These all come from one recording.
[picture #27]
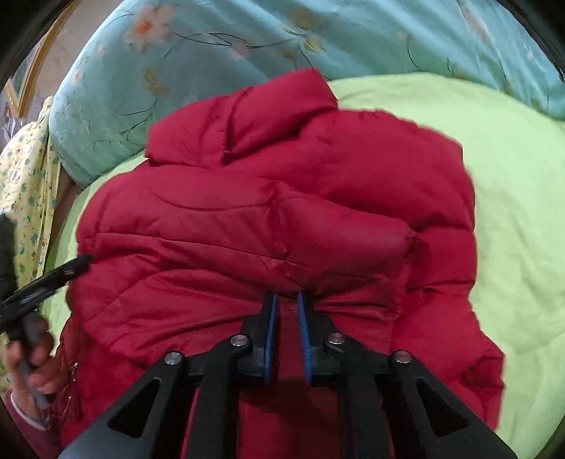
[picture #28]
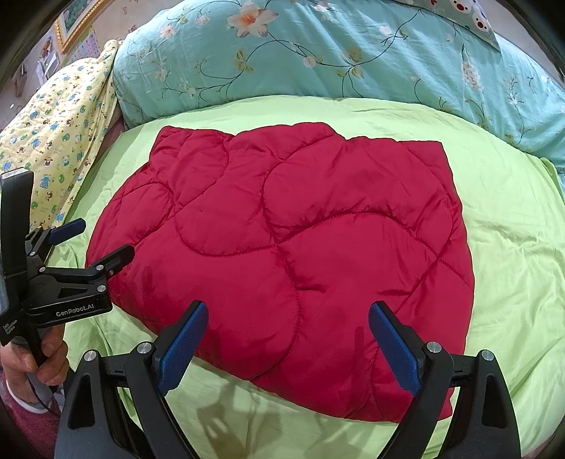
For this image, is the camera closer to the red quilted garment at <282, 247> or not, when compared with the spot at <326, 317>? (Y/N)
N
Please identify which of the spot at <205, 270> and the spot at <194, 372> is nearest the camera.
spot at <205, 270>
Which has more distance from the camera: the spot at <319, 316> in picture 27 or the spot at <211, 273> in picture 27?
spot at <211, 273> in picture 27
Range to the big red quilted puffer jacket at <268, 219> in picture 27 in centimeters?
11.5
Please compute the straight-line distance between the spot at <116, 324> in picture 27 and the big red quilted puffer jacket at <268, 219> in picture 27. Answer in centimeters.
12.8
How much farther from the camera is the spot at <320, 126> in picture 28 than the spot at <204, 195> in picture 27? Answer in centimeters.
11.4
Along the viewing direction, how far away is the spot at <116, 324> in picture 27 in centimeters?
10.6
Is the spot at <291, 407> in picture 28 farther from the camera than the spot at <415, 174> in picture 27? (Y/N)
Y
